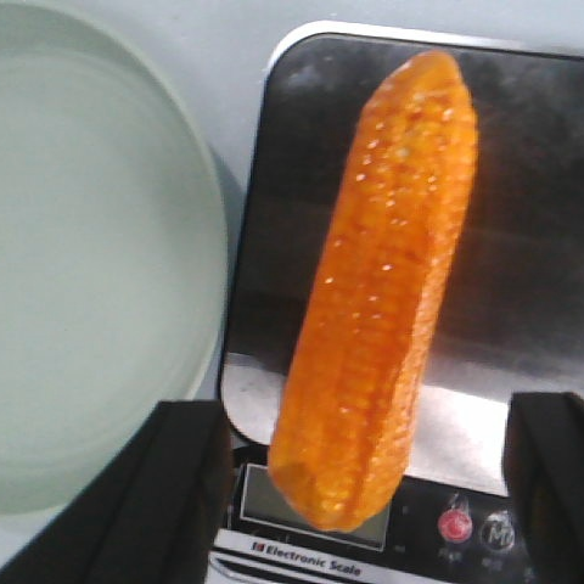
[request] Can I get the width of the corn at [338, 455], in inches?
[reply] I'd say 1.4 in.
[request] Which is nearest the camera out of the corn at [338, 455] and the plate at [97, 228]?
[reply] Closer: the corn
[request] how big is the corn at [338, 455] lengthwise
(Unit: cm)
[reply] I make the corn at [338, 455] about 13.5 cm.
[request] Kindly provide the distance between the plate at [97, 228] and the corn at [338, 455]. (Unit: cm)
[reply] 14.8 cm
